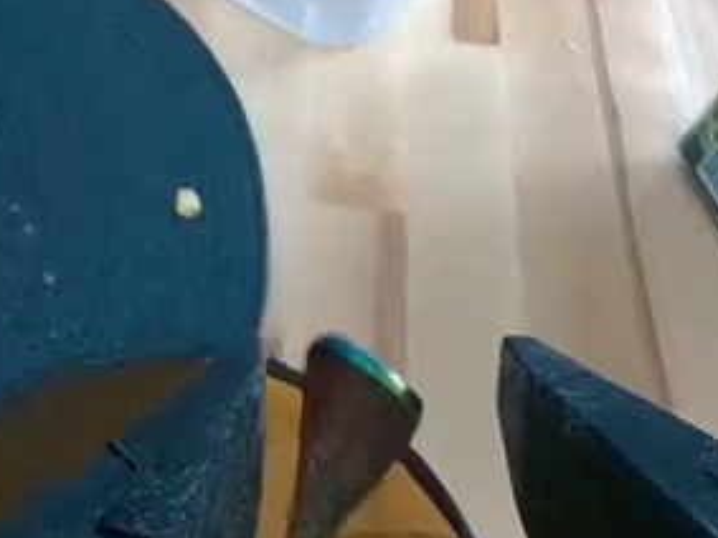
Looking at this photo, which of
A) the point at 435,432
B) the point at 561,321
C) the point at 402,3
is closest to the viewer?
the point at 435,432

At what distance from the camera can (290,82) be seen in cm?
35.7

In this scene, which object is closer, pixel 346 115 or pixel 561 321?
pixel 561 321

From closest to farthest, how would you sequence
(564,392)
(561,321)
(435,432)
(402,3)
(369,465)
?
(564,392)
(369,465)
(435,432)
(561,321)
(402,3)

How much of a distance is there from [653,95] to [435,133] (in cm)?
10.7

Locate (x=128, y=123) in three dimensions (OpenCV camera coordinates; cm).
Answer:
(-9.4, -6.0, 33.3)

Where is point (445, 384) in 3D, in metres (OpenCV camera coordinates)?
(0.030, 0.040, 0.296)

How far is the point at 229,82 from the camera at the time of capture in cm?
34.9

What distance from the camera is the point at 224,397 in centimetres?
8.6

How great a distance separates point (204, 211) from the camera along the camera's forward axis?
316 millimetres

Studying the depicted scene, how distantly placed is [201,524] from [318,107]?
0.30 meters

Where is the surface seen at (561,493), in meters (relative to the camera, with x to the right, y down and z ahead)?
(0.021, 0.023, 0.088)

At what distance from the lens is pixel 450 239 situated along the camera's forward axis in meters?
0.33

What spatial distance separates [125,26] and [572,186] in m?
0.20

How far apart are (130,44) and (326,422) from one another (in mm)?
282

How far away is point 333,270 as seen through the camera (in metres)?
0.31

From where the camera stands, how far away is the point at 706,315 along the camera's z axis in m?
0.32

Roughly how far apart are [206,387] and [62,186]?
0.25 metres

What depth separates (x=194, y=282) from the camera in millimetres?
301

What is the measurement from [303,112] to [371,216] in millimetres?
58

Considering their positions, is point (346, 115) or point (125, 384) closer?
point (125, 384)

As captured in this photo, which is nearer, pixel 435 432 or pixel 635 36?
pixel 435 432

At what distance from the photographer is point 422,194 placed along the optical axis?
13.26 inches
